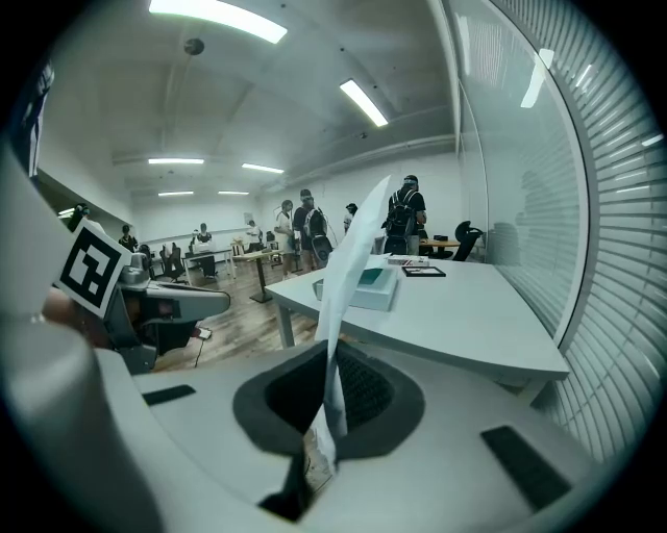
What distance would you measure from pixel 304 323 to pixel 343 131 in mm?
4378

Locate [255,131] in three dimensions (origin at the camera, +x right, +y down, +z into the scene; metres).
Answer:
(-1.816, -3.139, 2.850)

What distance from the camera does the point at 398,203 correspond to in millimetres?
1705

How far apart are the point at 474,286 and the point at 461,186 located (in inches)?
121.47

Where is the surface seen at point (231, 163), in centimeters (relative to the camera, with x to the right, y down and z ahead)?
(-310.7, -309.6, 388.6)

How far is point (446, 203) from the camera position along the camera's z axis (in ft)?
8.884

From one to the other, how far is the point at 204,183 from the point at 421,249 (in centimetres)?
730.0

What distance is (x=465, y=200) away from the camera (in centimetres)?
196.2

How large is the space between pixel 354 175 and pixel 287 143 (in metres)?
2.055

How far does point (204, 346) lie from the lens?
1209 mm

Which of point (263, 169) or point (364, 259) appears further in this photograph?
point (263, 169)

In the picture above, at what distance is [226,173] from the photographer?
4391mm

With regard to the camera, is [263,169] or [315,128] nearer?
[315,128]

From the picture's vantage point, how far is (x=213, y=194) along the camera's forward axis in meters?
4.954

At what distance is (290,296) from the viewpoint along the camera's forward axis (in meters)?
0.583

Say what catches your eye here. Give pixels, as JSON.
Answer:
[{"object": "sheet", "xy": [350, 281]}]

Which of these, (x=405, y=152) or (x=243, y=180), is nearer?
(x=405, y=152)

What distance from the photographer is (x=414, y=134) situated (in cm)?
262.5
